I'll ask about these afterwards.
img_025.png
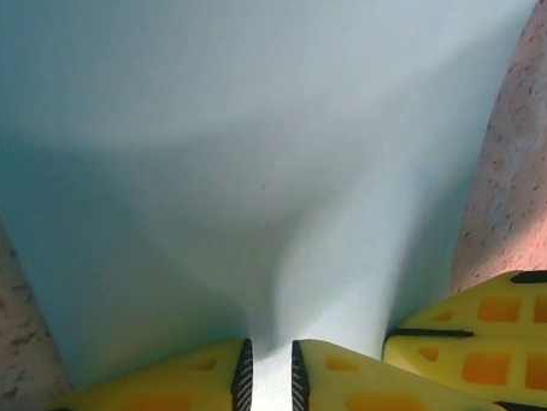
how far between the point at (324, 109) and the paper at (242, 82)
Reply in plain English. Straight-line distance, the point at (324, 109) to the paper at (242, 82): 18 mm.
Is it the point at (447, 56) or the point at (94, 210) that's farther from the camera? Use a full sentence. Of the point at (447, 56) and the point at (94, 210), the one sitting further away is the point at (447, 56).
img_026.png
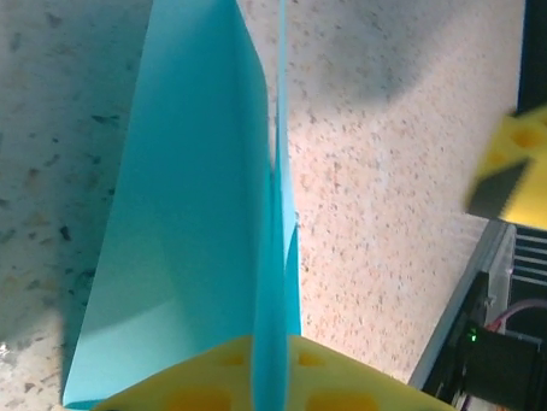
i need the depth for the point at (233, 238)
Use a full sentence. Measured from the camera, the point at (233, 238) is 135 mm away.
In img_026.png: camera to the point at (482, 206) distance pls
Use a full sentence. The camera is separated from the point at (482, 206) by 173 mm.
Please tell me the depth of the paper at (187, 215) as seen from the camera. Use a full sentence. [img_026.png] The paper at (187, 215) is at a depth of 123 mm.
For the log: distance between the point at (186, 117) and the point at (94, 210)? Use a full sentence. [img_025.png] The point at (186, 117) and the point at (94, 210) are 17 mm apart.
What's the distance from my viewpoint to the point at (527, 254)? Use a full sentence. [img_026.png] The distance from the camera to the point at (527, 254) is 702 mm.
